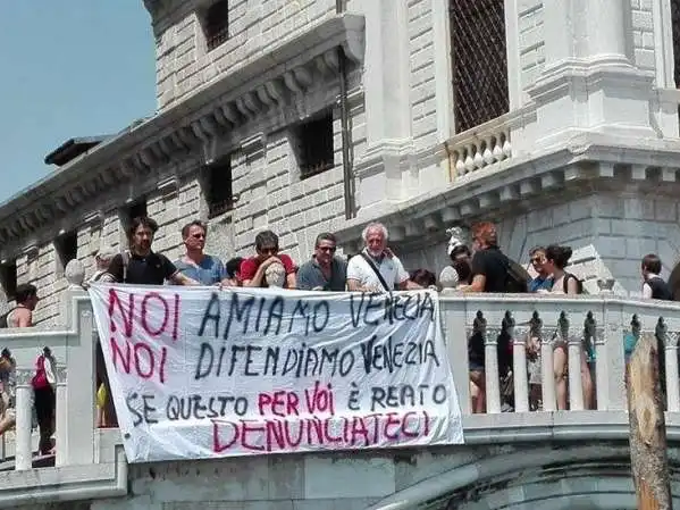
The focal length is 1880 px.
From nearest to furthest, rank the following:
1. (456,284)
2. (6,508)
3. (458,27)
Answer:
(6,508) < (456,284) < (458,27)

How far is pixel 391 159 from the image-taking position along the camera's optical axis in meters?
25.3

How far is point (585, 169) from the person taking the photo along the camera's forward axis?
2160cm

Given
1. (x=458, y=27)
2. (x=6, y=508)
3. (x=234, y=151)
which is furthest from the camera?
(x=234, y=151)

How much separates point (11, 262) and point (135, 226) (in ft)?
83.5

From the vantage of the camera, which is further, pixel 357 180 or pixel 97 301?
pixel 357 180

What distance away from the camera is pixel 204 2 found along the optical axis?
3213cm

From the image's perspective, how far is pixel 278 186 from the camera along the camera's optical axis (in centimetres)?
2854

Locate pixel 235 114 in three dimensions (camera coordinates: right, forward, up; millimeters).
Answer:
(-1643, 29592, 2214)

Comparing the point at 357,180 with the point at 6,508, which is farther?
the point at 357,180

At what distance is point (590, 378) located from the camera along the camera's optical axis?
52.3 feet

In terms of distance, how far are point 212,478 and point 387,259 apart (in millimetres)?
2616

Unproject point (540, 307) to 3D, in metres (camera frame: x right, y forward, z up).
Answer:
(1.67, 15.70, -0.43)

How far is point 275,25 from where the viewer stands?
29.2 m

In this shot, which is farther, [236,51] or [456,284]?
[236,51]

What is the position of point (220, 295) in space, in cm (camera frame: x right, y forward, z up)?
(-94, 1481, -32)

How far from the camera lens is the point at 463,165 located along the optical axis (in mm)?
24130

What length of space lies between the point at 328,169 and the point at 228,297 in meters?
12.7

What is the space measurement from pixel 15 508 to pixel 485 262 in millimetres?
4963

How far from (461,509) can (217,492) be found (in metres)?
2.04

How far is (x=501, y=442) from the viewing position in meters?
15.3

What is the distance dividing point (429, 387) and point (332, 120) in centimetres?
1236

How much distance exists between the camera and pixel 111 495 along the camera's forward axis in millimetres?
14238
